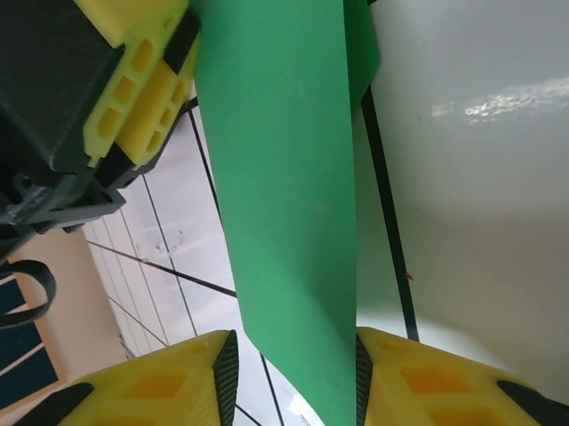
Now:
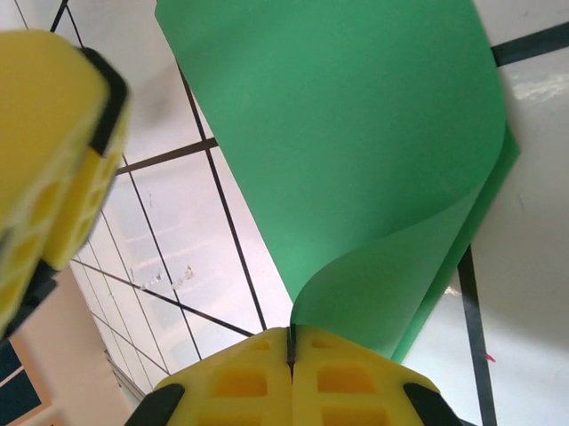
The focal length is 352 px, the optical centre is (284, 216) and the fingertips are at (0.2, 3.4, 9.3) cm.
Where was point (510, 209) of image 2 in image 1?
[412, 124]
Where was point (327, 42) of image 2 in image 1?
out of view
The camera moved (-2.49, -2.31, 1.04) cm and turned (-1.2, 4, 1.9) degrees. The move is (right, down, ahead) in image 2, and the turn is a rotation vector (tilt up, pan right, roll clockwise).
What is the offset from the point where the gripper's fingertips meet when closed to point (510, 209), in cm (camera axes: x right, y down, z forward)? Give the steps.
Match in image 1: (412, 124)
Lens distortion: small
Corrected for the turn = (412, 124) rotated by (1.2, -4, -1.9) degrees = (382, 114)
Disparity in x = 382 − 510 = -128 px
Pixels from centre = 382 − 284 = 98 px
Depth = (focal length × move right − pixels from centre × move ahead) / disparity = (352 × (-2.49) − 98 × 1.04) / (-128) = (-876.48 − 101.92) / (-128) = -978.4 / (-128) = 7.6 cm
Right of the camera = (x − centre x) × depth / focal length = (510 − 284) × 7.6 / 352 = 4.9 cm
Down from the camera = (y − centre y) × depth / focal length = (209 − 216) × 7.6 / 352 = -0.2 cm
Offset = (right, down, depth) − fingertips = (4.9, -0.2, 7.6) − (0.2, 3.4, 9.3) = (4.7, -3.6, -1.7) cm
Between the fingers? no
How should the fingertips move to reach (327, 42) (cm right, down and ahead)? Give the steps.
Match in image 1: out of view, so can't triangulate
Estimated depth ≈ 9.1 cm
Right of the camera = (x − centre x) × depth / focal length = (327 − 284) × 9.1 / 352 = 1.1 cm
Down from the camera = (y − centre y) × depth / focal length = (42 − 216) × 9.1 / 352 = -4.5 cm
Offset = (right, down, depth) − fingertips = (1.1, -4.5, 9.1) − (0.2, 3.4, 9.3) = (0.9, -7.9, -0.2) cm
Between the fingers? no
